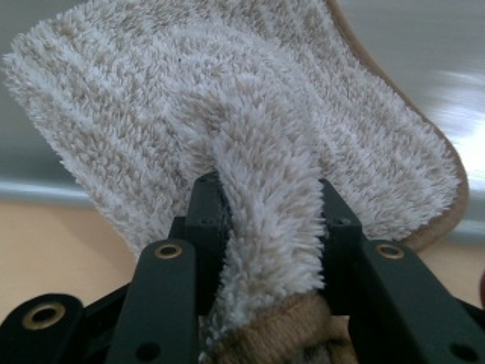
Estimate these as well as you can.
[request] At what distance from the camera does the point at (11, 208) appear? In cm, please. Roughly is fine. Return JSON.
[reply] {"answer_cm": 13}
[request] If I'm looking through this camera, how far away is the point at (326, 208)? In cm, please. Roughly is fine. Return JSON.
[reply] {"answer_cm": 8}
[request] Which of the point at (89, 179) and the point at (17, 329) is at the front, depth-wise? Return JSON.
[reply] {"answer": "point at (17, 329)"}
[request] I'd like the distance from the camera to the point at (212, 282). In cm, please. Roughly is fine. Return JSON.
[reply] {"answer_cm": 8}
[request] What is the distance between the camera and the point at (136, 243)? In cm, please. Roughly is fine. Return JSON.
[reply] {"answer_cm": 10}
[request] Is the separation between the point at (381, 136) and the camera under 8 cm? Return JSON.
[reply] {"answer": false}
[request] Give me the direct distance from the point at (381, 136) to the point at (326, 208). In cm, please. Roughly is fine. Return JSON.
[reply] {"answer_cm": 7}
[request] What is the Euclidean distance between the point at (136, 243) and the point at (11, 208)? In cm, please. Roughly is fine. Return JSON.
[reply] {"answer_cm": 7}
